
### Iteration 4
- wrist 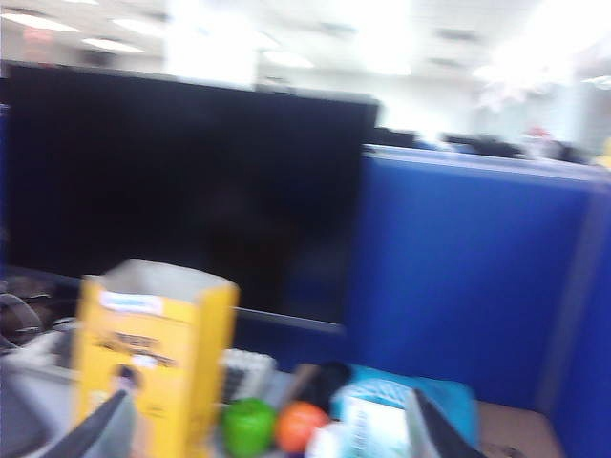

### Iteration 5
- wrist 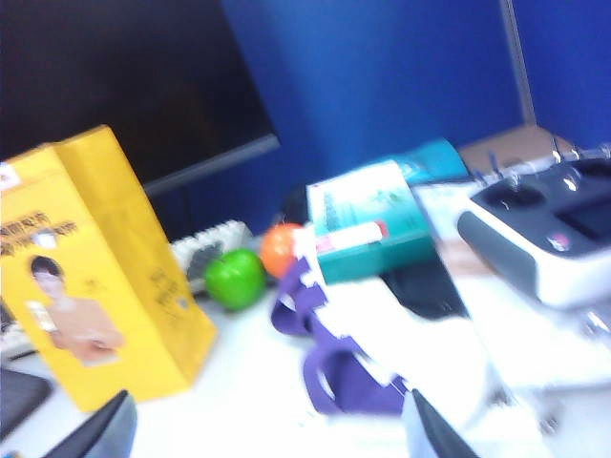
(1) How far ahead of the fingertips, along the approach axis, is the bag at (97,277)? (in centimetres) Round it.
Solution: Roughly 26 cm.
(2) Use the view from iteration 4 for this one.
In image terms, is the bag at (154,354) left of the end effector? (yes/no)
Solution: Yes
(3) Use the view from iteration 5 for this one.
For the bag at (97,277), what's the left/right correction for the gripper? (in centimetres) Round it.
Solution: Looks like 20 cm left.
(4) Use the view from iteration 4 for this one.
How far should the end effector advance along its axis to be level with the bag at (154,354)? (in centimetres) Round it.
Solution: The bag at (154,354) is 27 cm ahead.
